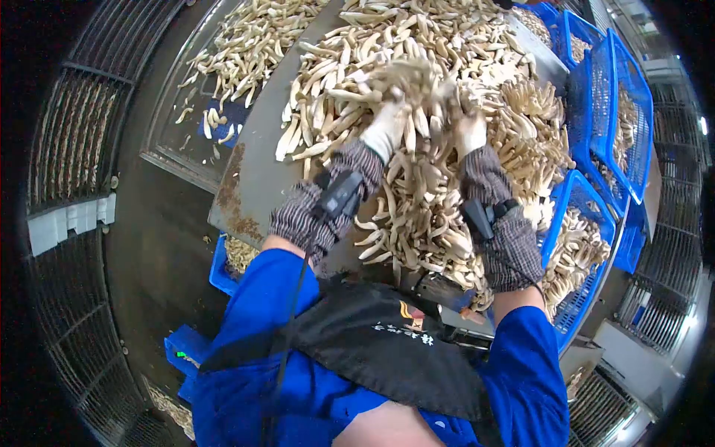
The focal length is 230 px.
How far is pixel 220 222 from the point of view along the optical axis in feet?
1.704

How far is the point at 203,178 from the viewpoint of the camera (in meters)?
0.654

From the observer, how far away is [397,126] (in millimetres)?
363

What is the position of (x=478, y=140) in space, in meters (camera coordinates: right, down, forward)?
(0.193, -0.148, 0.358)

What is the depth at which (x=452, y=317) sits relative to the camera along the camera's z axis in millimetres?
638

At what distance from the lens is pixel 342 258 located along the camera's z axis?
57.3cm

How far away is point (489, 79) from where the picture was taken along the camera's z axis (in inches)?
20.30

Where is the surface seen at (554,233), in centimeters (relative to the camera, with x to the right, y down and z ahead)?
(47.2, 2.6, 44.2)

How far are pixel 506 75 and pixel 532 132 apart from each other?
0.289m

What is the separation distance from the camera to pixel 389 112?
0.356m

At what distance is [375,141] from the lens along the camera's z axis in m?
0.367

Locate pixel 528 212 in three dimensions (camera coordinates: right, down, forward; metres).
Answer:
(0.400, -0.027, 0.475)

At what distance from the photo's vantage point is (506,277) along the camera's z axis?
30.8cm
